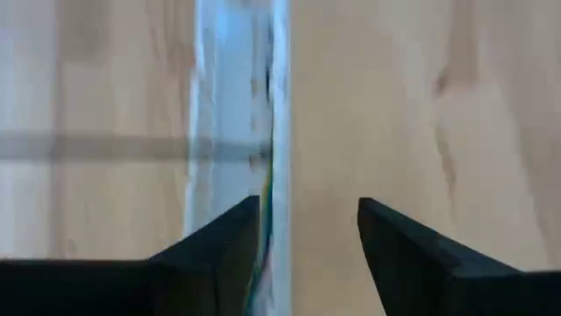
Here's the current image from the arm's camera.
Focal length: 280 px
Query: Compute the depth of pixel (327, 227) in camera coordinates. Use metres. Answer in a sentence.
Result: From where the picture was taken, pixel (327, 227) is about 0.177 m away.
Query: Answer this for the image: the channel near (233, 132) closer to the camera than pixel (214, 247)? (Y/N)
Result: N
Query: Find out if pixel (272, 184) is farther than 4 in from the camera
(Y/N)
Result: Y
